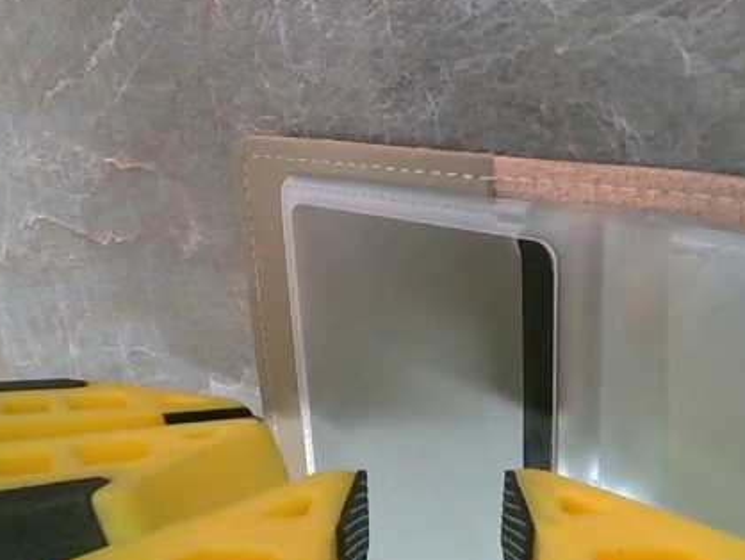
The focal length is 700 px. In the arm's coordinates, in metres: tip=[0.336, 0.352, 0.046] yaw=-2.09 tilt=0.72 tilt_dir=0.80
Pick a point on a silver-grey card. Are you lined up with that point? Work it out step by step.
Silver-grey card: at (409, 352)
Going straight down, the gripper lands at: (538, 423)
Gap right in the image ~ -0.027 m
Gap up in the image ~ 0.004 m
Image right, in the arm's axes = (cos(yaw), sin(yaw)) = (cos(-2.09), sin(-2.09)) = (-0.496, -0.868)
Image up, in the arm's axes = (-sin(yaw), cos(yaw)) = (0.868, -0.496)
Move = gap right * image right + gap up * image up = -0.027 * (-0.496, -0.868) + 0.004 * (0.868, -0.496) = (0.017, 0.021) m
Target = tip + move = (0.336, 0.352) + (0.017, 0.021) = (0.353, 0.373) m
Length of the move = sqrt(0.017**2 + 0.021**2) = 0.027 m
Lined up (within 0.02 m)? 0.027 >= 0.02, so no
